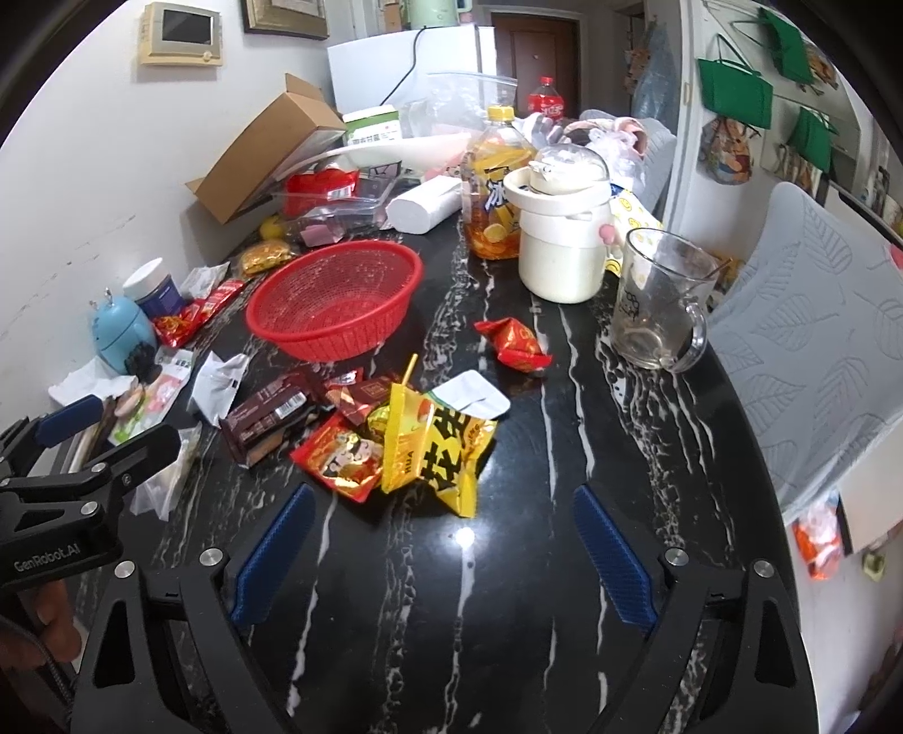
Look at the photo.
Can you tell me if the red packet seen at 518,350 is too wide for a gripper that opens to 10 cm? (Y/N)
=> N.
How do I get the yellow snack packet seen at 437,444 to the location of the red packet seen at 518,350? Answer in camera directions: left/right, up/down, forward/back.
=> 6.3 cm right, 6.4 cm up and 5.9 cm forward.
